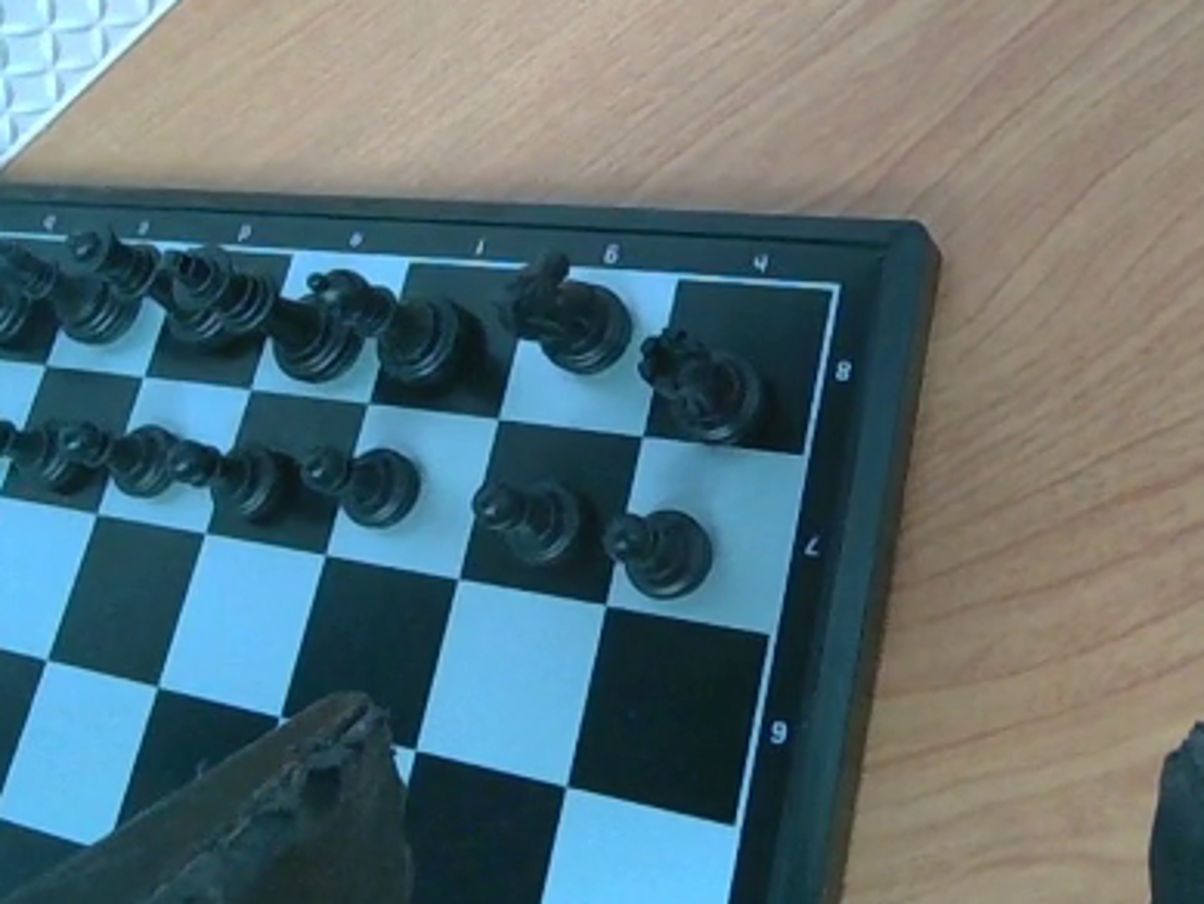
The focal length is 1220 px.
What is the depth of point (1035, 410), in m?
0.221
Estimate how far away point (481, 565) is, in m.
0.228
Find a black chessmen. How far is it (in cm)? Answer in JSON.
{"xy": [660, 549], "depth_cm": 20.6}
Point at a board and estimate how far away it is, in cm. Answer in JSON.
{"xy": [20, 657], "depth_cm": 25.6}
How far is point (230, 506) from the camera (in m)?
0.246
